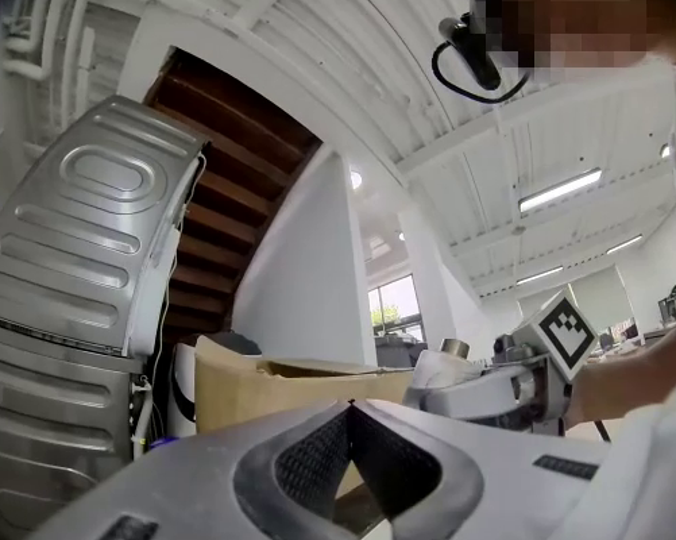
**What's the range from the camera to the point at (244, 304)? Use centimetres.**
Around 199.1 centimetres.

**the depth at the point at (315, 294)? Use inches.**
Around 47.0 inches.

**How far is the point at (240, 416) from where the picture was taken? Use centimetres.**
Around 29.5 centimetres.

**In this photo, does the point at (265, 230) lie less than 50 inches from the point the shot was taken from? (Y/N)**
N.

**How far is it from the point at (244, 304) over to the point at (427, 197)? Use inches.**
Around 92.5 inches.

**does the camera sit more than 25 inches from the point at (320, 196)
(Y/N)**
Y.

